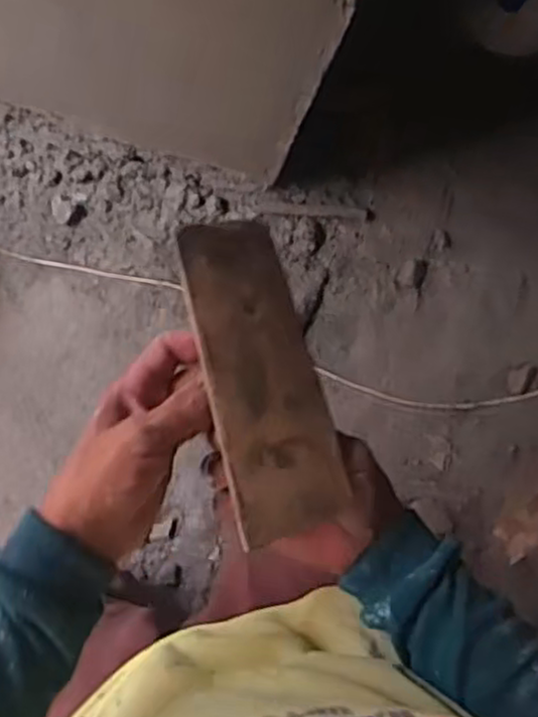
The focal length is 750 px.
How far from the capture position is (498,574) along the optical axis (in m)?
1.45

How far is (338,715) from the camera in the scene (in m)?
0.34

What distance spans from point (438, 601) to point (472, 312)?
1.12 metres

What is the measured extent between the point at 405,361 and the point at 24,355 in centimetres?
74.0

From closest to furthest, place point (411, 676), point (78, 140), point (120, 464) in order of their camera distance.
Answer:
point (120, 464)
point (411, 676)
point (78, 140)

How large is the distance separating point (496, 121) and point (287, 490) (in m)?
1.37

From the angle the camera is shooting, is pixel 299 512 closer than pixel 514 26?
Yes

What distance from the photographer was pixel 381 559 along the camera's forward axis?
461 millimetres

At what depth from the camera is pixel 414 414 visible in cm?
147.1

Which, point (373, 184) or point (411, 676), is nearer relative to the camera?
point (411, 676)

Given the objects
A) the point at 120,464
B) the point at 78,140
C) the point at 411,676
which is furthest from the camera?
the point at 78,140

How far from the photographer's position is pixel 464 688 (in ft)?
1.40

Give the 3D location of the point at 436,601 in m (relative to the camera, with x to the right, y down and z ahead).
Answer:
(0.102, 0.149, 0.450)

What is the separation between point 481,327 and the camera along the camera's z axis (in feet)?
4.93

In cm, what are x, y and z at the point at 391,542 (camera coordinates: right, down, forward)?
(7.7, 11.6, 46.4)

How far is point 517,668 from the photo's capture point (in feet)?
1.39

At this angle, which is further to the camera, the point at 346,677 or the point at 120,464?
the point at 346,677

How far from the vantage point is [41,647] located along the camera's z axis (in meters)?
0.40

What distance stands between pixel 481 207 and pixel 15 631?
142.5 centimetres

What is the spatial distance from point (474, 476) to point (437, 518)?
10.8 centimetres

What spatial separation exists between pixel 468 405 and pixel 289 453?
1118mm

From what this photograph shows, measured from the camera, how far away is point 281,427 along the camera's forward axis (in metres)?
0.42

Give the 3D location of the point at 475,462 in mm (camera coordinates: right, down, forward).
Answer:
(405, 207, 1464)
